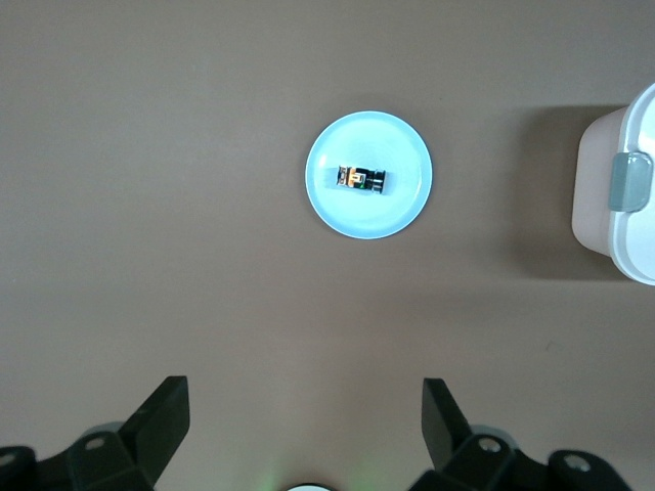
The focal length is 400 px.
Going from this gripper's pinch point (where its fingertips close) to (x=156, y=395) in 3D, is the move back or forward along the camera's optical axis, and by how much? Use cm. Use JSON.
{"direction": "back", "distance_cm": 3.3}

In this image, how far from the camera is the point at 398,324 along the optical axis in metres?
0.64

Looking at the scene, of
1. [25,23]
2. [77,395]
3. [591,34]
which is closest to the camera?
[591,34]

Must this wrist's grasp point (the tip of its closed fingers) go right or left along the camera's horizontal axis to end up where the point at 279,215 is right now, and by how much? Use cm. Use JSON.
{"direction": "left", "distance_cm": 6.9}

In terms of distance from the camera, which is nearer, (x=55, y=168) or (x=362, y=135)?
(x=362, y=135)

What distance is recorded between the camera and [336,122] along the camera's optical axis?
575mm

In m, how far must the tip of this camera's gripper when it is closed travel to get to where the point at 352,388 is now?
0.52

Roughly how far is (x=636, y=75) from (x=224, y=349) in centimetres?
74.4

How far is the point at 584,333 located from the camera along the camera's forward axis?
624 mm

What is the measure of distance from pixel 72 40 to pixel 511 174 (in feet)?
2.26

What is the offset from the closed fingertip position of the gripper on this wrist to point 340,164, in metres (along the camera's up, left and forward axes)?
(0.190, -0.025, 0.426)

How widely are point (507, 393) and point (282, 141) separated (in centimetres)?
54.1

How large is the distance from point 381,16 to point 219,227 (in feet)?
1.29

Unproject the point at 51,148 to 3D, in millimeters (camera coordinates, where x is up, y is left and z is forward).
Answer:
(159, 439, 619)

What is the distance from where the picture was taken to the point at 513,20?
55.7 cm

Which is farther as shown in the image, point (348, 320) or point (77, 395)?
point (77, 395)

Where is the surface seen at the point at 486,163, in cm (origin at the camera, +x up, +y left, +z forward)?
(13.0, -23.3, 59.0)

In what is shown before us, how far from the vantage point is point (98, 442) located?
0.10m

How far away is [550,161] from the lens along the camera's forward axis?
1.918 feet

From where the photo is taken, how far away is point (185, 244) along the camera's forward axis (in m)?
0.63

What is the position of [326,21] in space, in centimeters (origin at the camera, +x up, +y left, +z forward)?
(32.9, 0.5, 56.9)

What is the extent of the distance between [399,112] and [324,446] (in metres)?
0.56

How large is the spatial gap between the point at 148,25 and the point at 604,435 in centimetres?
96.7

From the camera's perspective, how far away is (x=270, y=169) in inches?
23.90

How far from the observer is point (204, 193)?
2.028 feet

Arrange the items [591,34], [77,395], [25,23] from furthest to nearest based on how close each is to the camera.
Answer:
[77,395] → [25,23] → [591,34]

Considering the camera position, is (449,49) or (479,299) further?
(479,299)
